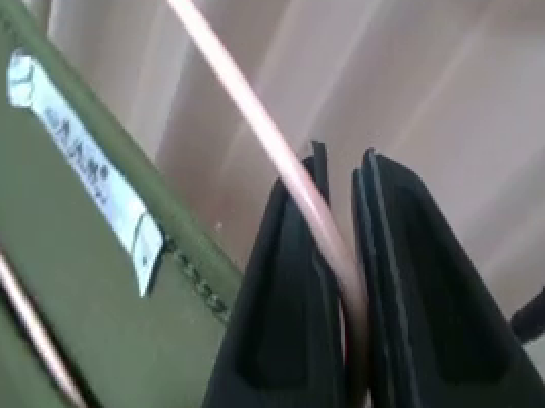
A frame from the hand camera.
which nearer the spot at (533, 258) vs the spot at (392, 62): The spot at (392, 62)
Euclidean distance the spot at (533, 258) to the spot at (511, 47): 0.287 metres
range to the spot at (374, 23): 0.658 metres
est. distance the spot at (511, 64) to the spot at (374, 23): 0.139 metres
depth reading for the spot at (511, 47): 0.627 metres
range to the spot at (490, 76): 0.654 metres
